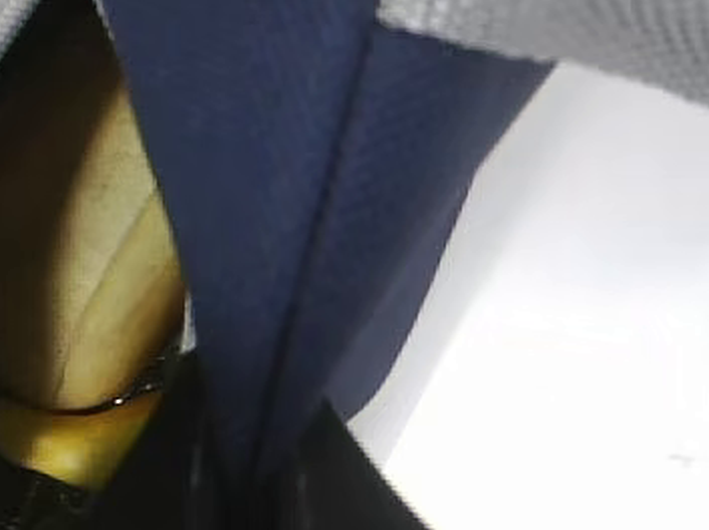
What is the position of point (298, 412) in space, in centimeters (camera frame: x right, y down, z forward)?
(-0.6, 1.5, 9.8)

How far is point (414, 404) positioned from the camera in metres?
0.339

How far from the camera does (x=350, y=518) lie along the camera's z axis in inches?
3.26

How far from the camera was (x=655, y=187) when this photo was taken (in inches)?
12.45

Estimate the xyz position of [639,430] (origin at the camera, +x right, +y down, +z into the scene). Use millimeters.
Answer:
(88, 51, 324)

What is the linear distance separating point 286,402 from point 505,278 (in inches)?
9.34

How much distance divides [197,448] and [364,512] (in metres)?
0.018

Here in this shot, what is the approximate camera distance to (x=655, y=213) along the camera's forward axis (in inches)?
12.48

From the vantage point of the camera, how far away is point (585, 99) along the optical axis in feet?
1.044

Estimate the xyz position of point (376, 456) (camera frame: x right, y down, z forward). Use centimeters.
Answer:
(0.7, 6.5, 34.3)

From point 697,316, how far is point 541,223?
53mm

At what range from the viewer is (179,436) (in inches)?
3.72

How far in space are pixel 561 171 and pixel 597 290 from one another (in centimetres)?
3.9

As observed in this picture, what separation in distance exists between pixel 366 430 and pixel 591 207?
105 mm

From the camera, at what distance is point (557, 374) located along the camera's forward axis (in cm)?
32.8

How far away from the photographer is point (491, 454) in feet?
1.098

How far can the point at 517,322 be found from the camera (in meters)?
0.329
